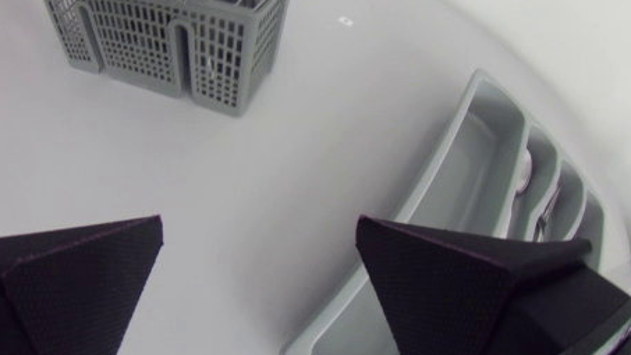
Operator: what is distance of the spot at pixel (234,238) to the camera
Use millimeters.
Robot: 231 mm.
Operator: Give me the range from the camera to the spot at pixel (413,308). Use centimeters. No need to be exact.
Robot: 7 cm.
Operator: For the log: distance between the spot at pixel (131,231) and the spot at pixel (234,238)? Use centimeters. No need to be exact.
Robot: 16 cm.
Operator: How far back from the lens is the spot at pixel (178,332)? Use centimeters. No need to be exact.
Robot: 19 cm.
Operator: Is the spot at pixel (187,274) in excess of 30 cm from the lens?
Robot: No.
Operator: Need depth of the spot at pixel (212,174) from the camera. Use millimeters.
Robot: 248 mm.
